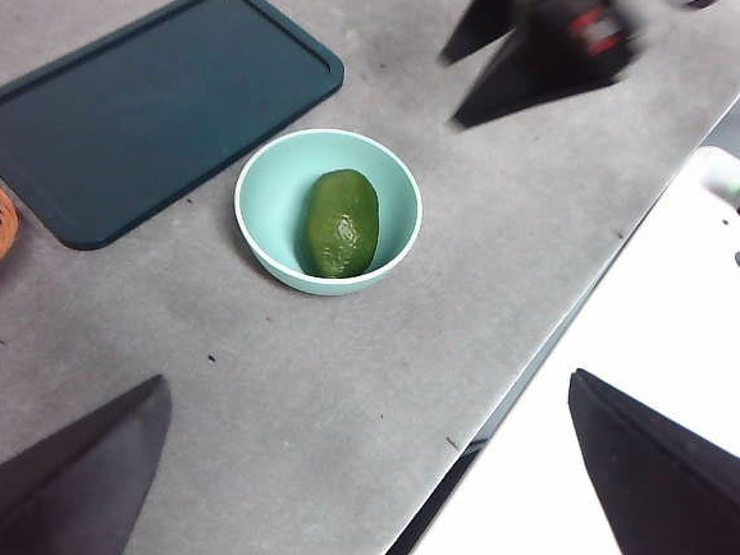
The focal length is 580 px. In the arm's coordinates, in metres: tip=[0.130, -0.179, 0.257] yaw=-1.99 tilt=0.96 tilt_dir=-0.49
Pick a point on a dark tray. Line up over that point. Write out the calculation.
Dark tray: at (146, 109)
Spot straight below the gripper: (330, 551)
Error right in the image ~ -0.157 m
Error up in the image ~ 0.306 m
Image right, in the arm's axes = (cos(yaw), sin(yaw)) = (cos(-1.99), sin(-1.99)) = (-0.407, -0.913)
Image up, in the arm's axes = (-sin(yaw), cos(yaw)) = (0.913, -0.407)
Move = error right * image right + error up * image up = -0.157 * (-0.407, -0.913) + 0.306 * (0.913, -0.407) = (0.343, 0.019) m
Target = tip + move = (0.130, -0.179) + (0.343, 0.019) = (0.473, -0.160) m
Length of the move = sqrt(0.343**2 + 0.019**2) = 0.344 m
Lined up before moving (within 0.02 m)? 0.344 >= 0.02, so no
